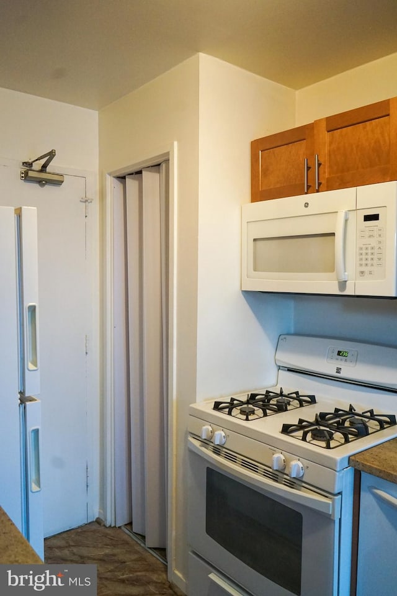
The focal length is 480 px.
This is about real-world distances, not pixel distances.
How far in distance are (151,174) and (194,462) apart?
1.47 metres

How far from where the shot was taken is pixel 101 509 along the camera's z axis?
9.68 feet

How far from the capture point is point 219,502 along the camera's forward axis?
2053 mm

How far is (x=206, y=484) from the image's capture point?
2.11 metres

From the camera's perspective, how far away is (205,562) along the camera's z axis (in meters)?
2.11

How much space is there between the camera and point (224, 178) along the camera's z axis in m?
2.27

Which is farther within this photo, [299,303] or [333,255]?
[299,303]

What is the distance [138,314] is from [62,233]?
645 millimetres

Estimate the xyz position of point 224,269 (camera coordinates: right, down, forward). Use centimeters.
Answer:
(12, -13, 230)

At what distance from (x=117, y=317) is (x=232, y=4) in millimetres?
1733

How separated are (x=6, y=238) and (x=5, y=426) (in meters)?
0.68

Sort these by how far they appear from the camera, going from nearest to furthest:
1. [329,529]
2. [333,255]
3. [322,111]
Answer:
[329,529] → [333,255] → [322,111]

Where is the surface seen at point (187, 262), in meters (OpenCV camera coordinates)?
(-0.05, -0.16, 2.27)

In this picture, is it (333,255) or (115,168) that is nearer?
(333,255)

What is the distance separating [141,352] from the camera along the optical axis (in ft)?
9.07

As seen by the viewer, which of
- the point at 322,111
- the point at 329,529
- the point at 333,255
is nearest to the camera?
the point at 329,529

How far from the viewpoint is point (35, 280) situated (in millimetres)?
1801

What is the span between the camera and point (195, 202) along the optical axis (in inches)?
86.8

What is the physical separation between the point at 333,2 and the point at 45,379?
89.7 inches

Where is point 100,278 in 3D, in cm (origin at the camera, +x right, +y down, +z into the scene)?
(-59, -12, 293)

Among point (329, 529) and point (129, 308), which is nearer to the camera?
point (329, 529)

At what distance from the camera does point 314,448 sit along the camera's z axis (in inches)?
65.3

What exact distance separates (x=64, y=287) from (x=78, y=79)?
112 cm
